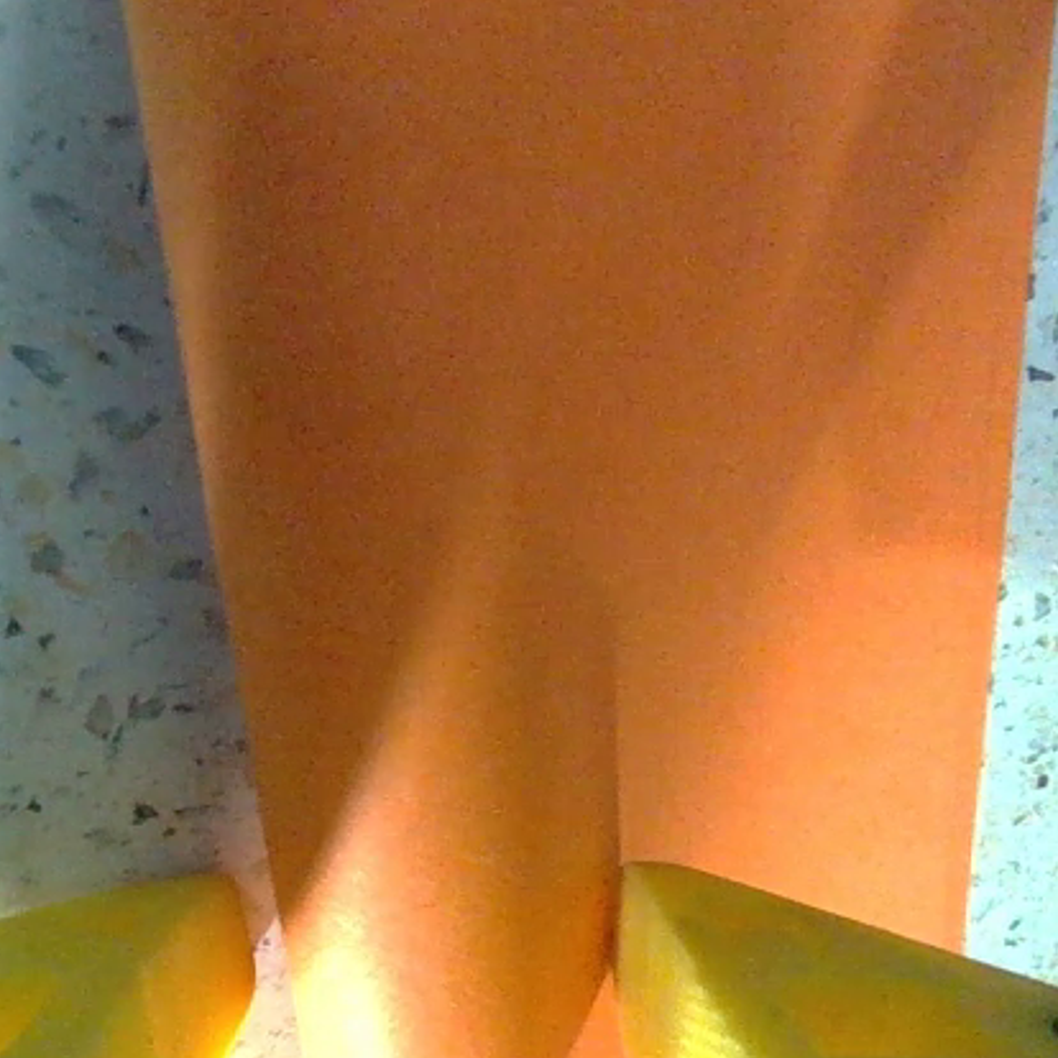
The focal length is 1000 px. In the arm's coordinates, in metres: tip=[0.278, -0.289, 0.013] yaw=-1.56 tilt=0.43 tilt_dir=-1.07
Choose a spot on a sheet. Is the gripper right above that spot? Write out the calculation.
Sheet: at (604, 397)
Going straight down, the gripper lands at: (412, 913)
Gap right in the picture ~ 0.018 m
Gap up in the picture ~ 0.047 m
Picture right, in the arm's axes = (cos(yaw), sin(yaw)) = (cos(-1.56), sin(-1.56)) = (0.011, -1.000)
Picture up, in the arm's axes = (-sin(yaw), cos(yaw)) = (1.000, 0.011)
Move = gap right * picture right + gap up * picture up = 0.018 * (0.011, -1.000) + 0.047 * (1.000, 0.011) = (0.047, -0.017) m
New position = tip + move = (0.278, -0.289) + (0.047, -0.017) = (0.325, -0.306) m
Distance to move = sqrt(0.047**2 + (-0.017)**2) = 0.050 m
Lined up (within 0.02 m)? 0.050 >= 0.02, so no
